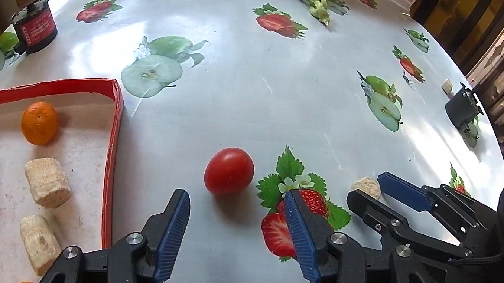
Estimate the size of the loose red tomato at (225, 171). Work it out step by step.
True size: about 3.2 cm
Edge pixels: (204, 171), (254, 171)
Size in the image = 254 - 204 = 50 px
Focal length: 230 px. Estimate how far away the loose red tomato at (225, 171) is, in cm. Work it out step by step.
Distance = focal length * true size / size in the image = 230 * 3.2 / 50 = 14.7 cm
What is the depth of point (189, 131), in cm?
17.9
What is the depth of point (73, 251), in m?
0.063
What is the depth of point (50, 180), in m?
0.113
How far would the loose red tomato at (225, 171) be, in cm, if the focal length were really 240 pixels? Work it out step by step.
Distance = focal length * true size / size in the image = 240 * 3.2 / 50 = 15.4 cm
